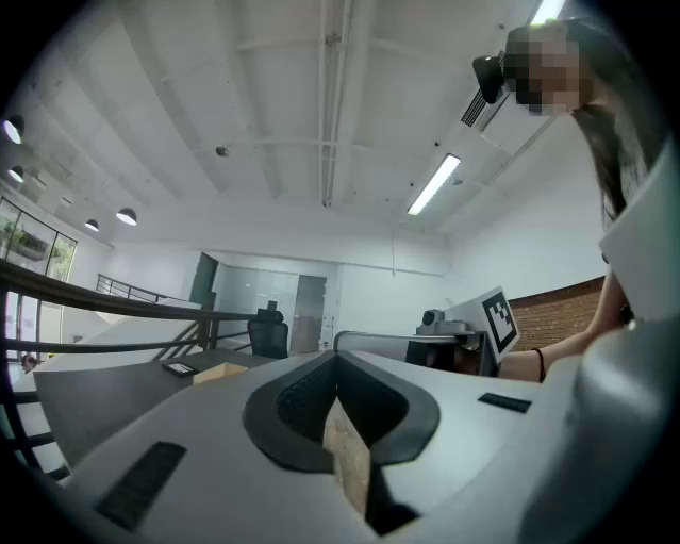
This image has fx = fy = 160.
Is the container @ 220,372 at a shallower depth than point 387,126? True or false?
true
Does the camera see point 433,220 at a greater distance than point 228,172? True or false?
true
Which of these two is further from the camera: point 286,194, point 349,130?
point 286,194
Going by depth from the camera, is point 351,207 the nearer one relative to point 437,171? True or false?
false
Distance between the container @ 220,372 and point 228,172 please
I need it in m. Just the number.
3.76
